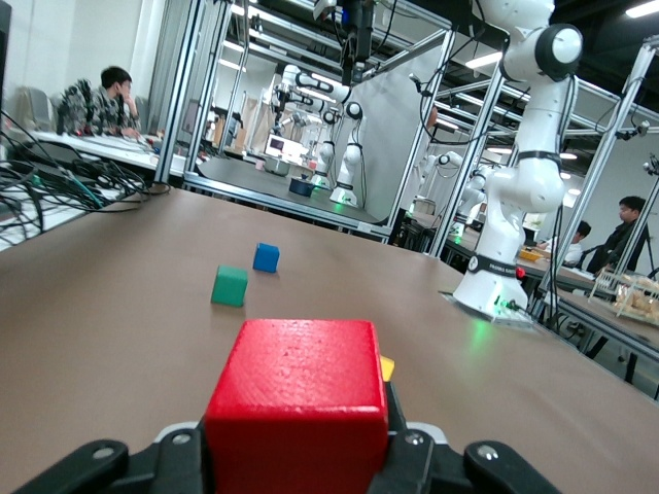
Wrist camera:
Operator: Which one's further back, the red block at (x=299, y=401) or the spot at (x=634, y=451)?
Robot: spot at (x=634, y=451)
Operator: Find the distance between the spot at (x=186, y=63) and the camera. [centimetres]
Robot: 136.2
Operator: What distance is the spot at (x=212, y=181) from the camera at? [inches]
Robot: 82.7
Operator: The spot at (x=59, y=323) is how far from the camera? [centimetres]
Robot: 46.3
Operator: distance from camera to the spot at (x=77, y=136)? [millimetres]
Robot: 2241
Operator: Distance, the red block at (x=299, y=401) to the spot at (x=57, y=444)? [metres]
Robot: 0.310
